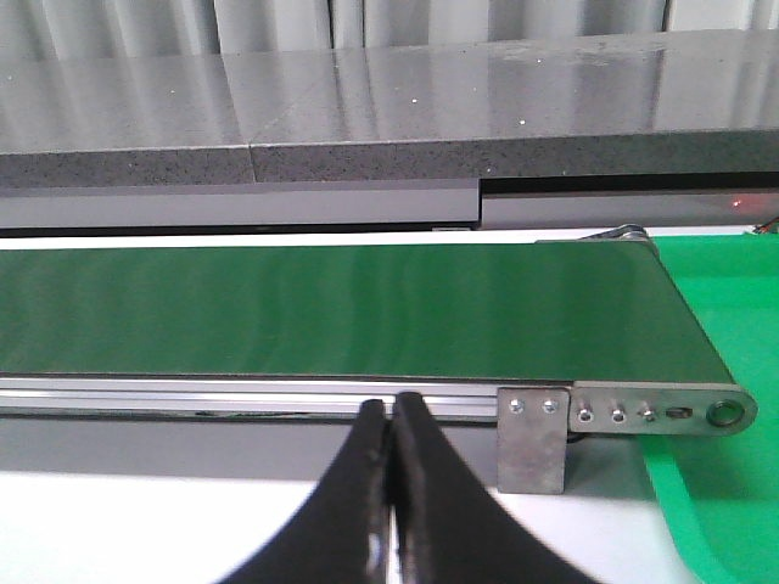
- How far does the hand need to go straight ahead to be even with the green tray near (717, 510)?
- approximately 141 mm
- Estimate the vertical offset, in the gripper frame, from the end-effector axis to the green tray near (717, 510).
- 140 mm down
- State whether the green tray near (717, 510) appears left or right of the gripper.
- right
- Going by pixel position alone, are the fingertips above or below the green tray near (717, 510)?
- above
